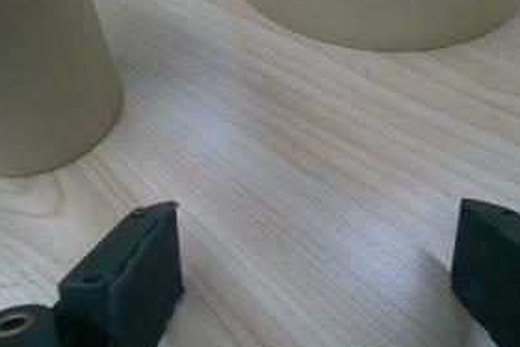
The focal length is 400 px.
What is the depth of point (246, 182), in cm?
11.9
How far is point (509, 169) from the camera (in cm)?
12.2
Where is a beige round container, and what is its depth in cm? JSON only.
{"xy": [376, 12], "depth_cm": 13.3}
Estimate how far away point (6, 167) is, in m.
0.115
